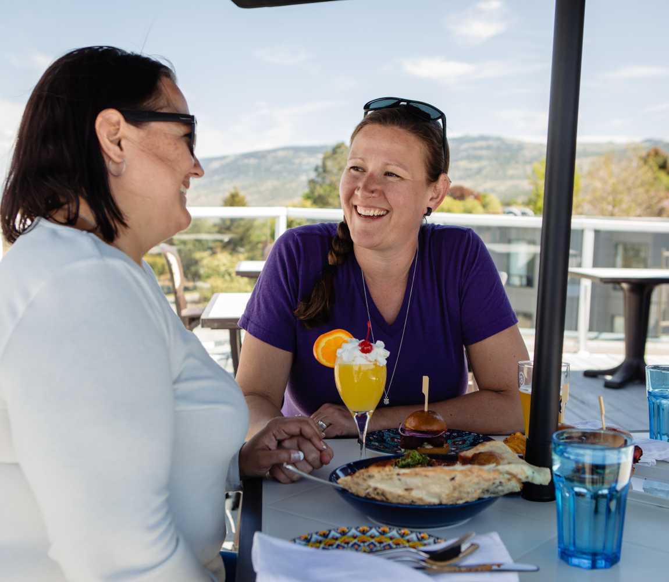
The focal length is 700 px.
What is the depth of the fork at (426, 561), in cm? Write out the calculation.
Edges: (385, 557), (478, 548)
Real size across the view ≈ 12.4 cm
Size in the image = sqrt((478 - 385)^2 + (557 - 548)^2) = 93 px
Distance from the camera = focal length * real size / size in the image = 700 * 12.4 / 93 = 93.3 cm
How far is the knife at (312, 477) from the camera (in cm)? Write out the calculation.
Edges: (283, 466), (343, 489)
Real size across the view ≈ 11.6 cm
Size in the image = sqrt((343 - 283)^2 + (489 - 466)^2) = 64 px
Distance from the camera = focal length * real size / size in the image = 700 * 11.6 / 64 = 126.9 cm
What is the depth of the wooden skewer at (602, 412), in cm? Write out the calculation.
Edges: (600, 395), (604, 429)
Real size across the view ≈ 5.6 cm
Size in the image = sqrt((604 - 600)^2 + (429 - 395)^2) = 34 px
Distance from the camera = focal length * real size / size in the image = 700 * 5.6 / 34 = 115.3 cm
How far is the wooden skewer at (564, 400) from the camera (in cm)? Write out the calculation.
Edges: (565, 383), (563, 422)
Real size across the view ≈ 8.3 cm
Size in the image = sqrt((565 - 563)^2 + (422 - 383)^2) = 39 px
Distance from the camera = focal length * real size / size in the image = 700 * 8.3 / 39 = 149.0 cm
